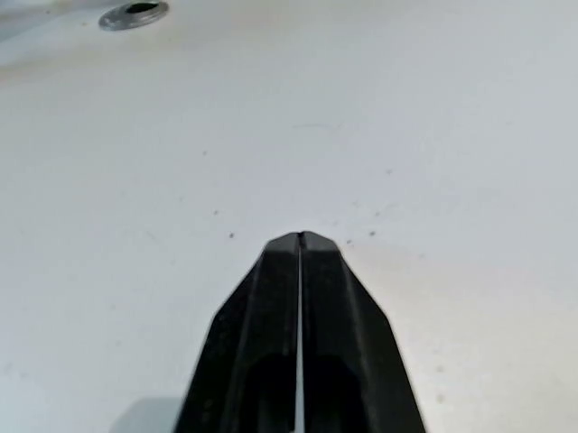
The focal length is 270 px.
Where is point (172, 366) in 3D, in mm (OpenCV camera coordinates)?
(-41, 47, 95)

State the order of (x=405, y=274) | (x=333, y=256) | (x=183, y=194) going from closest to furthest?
(x=333, y=256), (x=405, y=274), (x=183, y=194)

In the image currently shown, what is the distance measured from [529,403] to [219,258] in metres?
0.12

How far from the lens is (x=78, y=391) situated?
0.304ft

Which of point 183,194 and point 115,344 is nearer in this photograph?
point 115,344

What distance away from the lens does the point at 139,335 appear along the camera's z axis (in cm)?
10.2

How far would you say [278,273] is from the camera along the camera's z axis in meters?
0.07

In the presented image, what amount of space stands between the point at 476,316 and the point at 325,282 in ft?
0.22

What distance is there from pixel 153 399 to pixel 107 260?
6.6 cm

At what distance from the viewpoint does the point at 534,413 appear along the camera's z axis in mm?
81

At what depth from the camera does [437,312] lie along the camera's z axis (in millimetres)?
99

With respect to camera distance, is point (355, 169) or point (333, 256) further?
point (355, 169)

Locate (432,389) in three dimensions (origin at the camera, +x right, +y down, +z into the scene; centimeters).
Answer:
(4.4, 5.0, 8.6)

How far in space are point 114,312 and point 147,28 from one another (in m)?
0.31

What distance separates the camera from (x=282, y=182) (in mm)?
141

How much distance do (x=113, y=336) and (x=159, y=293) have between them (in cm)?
2.1

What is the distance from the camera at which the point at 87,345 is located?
102 mm

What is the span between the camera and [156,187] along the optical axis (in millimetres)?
147

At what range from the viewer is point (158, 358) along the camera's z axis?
9.7 centimetres

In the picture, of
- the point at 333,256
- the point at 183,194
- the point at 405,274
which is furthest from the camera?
the point at 183,194

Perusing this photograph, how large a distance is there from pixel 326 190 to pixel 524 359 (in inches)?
3.86

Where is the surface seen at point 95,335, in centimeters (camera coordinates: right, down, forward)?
(-7.5, 3.9, 10.4)

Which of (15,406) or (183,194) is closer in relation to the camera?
(15,406)
